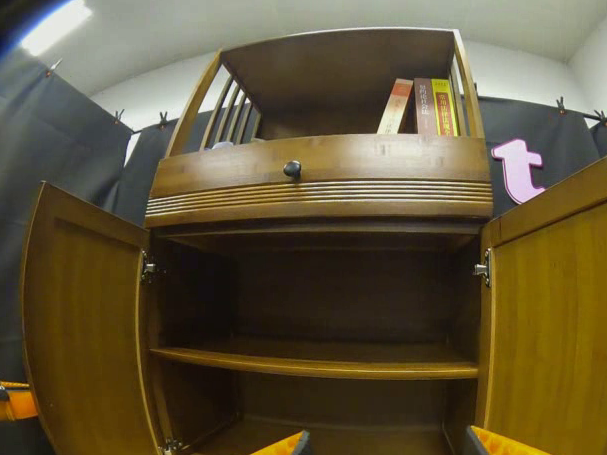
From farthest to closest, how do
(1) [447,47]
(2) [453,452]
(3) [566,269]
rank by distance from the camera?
1. (1) [447,47]
2. (2) [453,452]
3. (3) [566,269]

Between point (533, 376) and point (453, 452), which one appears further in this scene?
point (453, 452)

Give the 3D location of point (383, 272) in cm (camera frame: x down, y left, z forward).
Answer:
(13.2, -20.9, 81.1)

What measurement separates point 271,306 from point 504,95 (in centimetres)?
137.5

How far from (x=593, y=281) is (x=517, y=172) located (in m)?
1.014

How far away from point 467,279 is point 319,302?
0.425 metres

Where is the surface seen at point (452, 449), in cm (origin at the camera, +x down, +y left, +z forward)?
(56.2, -31.3, 49.5)

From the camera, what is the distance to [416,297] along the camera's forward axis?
2.512 feet

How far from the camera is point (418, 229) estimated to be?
43.3cm

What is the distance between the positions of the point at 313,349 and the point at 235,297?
0.366 metres

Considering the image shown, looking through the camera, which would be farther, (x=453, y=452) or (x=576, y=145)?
(x=576, y=145)

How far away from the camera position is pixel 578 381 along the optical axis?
0.152 metres

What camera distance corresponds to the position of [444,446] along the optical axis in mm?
542

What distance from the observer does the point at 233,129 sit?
91.8 centimetres

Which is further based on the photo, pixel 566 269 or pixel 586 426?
pixel 566 269

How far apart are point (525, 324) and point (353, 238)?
0.326 metres

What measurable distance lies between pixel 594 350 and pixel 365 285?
675 mm

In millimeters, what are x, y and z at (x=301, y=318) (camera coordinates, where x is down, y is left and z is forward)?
(274, 11, 829)

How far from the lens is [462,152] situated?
1.462 feet

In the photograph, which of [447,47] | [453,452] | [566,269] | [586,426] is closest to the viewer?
[586,426]

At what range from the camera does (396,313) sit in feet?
2.515

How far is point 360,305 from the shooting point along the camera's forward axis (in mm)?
799

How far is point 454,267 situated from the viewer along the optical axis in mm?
673
